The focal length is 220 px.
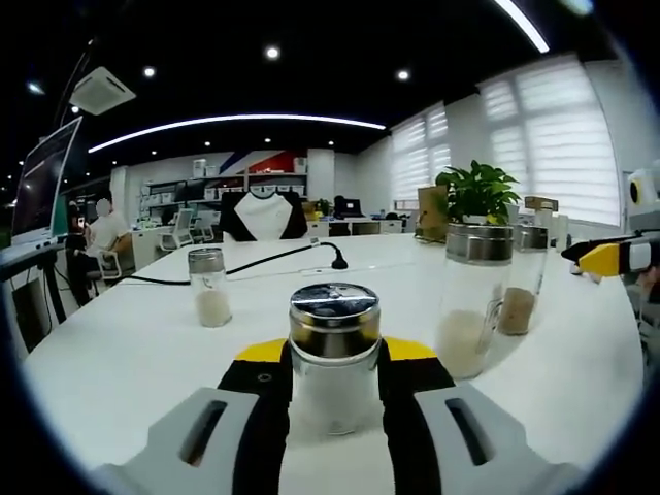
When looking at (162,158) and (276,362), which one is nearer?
(276,362)

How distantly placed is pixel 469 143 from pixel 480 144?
0.178 metres

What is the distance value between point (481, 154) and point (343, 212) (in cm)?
219.9

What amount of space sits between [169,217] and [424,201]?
5321mm

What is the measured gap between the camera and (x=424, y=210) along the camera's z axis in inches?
36.63

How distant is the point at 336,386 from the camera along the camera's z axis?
0.291 ft

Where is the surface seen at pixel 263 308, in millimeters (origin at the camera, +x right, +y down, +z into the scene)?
(-101, 87, 274)

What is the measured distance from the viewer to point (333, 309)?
0.092m

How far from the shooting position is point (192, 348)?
16.4 centimetres

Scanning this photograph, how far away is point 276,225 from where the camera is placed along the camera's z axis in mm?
1092

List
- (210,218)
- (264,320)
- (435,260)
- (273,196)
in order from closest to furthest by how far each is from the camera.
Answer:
(264,320), (435,260), (273,196), (210,218)

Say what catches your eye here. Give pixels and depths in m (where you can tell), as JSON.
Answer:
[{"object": "white counter", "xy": [124, 356]}, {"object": "seasoning bottle", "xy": [333, 356], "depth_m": 0.086}, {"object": "small shaker", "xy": [209, 287], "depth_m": 0.207}]

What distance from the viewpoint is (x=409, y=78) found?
2341 mm

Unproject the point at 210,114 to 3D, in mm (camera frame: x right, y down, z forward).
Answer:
(-2356, -2414, 2996)

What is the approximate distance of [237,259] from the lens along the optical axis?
572 millimetres

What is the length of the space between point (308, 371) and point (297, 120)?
4855 mm

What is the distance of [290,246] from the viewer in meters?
0.802

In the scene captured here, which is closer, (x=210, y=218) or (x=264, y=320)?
(x=264, y=320)
